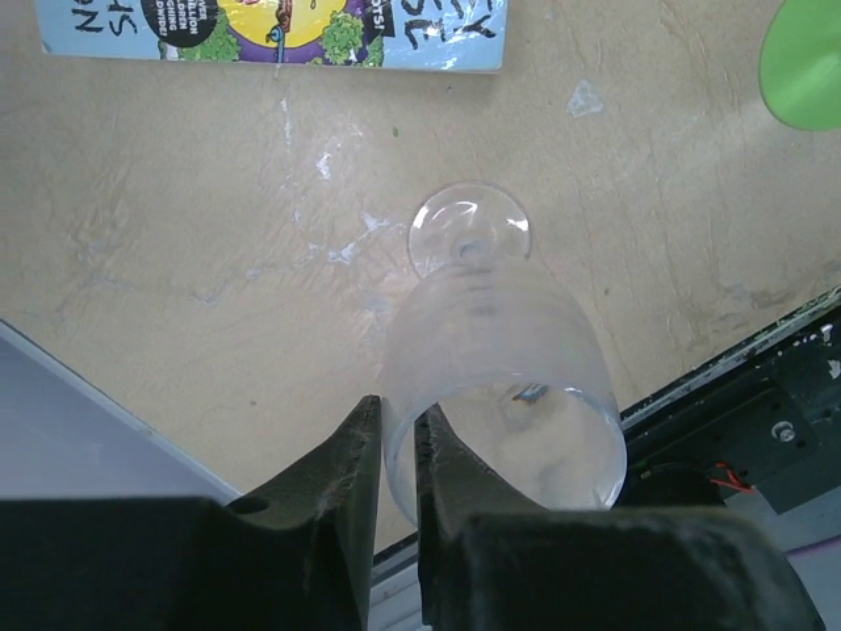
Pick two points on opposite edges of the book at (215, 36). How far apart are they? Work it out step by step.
Physical span: about 19.7 cm
Endpoints: (42, 36), (503, 36)
Span in pixels = 503 - 42 = 461 px
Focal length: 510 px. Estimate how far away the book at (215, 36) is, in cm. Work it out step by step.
Distance = focal length * physical span / span in pixels = 510 * 19.7 / 461 = 21.8 cm
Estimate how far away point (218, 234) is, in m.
0.284
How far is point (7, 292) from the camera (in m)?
0.302
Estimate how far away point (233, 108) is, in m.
0.252
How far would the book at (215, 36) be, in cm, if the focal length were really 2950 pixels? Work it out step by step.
Distance = focal length * physical span / span in pixels = 2950 * 19.7 / 461 = 126.1 cm
